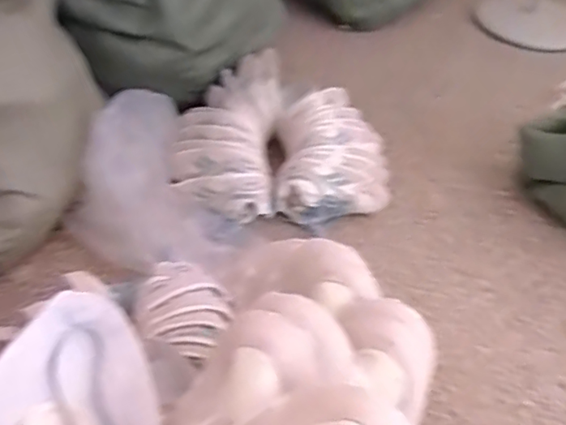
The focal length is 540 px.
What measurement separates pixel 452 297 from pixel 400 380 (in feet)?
2.301

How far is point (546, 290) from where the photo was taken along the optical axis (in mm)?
1078

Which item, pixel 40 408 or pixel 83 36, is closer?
pixel 40 408

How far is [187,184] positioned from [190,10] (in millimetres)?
352

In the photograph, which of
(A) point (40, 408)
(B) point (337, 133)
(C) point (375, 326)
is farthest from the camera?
(B) point (337, 133)

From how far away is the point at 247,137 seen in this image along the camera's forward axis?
1113 mm

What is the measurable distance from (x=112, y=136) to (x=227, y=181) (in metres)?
0.234

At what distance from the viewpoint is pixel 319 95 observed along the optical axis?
120.7cm

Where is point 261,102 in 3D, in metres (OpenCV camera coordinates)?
(-0.047, -0.242, 1.195)

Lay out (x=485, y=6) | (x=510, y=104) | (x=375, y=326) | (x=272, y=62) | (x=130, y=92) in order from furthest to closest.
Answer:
1. (x=485, y=6)
2. (x=510, y=104)
3. (x=272, y=62)
4. (x=130, y=92)
5. (x=375, y=326)

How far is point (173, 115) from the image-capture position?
45.85 inches

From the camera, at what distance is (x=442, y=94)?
1504 mm

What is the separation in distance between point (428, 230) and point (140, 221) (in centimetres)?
62.2

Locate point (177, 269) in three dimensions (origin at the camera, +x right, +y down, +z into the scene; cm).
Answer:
(-16.6, 9.0, 85.3)

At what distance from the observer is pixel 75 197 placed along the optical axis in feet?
3.540

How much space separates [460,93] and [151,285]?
1.076 m

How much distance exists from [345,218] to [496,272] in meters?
0.324

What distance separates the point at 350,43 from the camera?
156.6 centimetres

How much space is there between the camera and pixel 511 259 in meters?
1.129

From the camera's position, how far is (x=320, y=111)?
1.204 m

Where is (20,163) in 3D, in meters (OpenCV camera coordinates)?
(-0.472, -0.088, 0.976)

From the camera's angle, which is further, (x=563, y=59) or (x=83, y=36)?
(x=563, y=59)

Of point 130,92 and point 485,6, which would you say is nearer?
point 130,92
